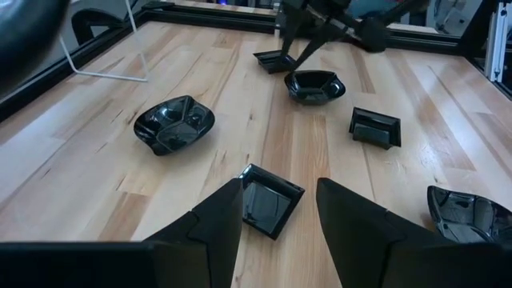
Can you see if the black square dish located at (177, 122) is left of the fingertips? True or false? True.
What vertical offset, in the gripper frame, lies between the angular black plate located at (273, 195) and the gripper's approach axis? 7.6 cm down.
if the hand moves 6.2 cm straight ahead, does it still fall short of the angular black plate located at (273, 195)
True or false? True.
What distance along the pointing axis separates the jaws from the black square dish located at (177, 122)? 19.4 cm.
